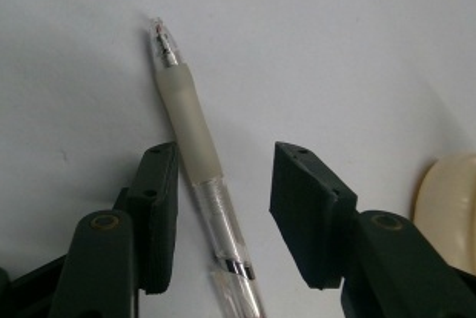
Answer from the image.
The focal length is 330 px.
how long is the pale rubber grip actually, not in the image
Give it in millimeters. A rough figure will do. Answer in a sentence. At full length, the pale rubber grip measures close to 38 mm.
